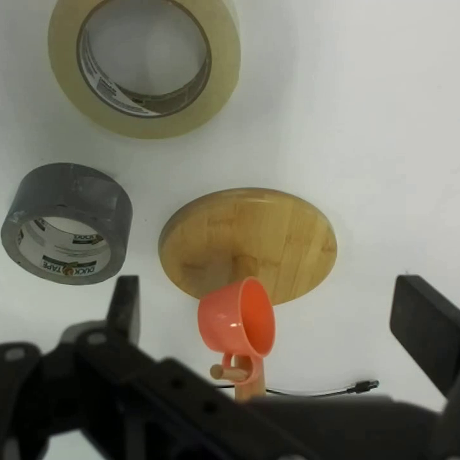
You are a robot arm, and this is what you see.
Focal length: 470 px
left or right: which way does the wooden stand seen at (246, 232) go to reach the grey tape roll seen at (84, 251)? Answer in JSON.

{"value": "left"}

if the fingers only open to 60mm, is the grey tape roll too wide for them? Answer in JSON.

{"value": true}

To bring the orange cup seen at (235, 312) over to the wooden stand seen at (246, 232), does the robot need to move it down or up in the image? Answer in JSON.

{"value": "up"}

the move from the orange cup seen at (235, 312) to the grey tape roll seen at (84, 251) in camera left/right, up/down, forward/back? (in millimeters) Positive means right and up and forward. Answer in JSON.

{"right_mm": -123, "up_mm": 38, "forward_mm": 99}

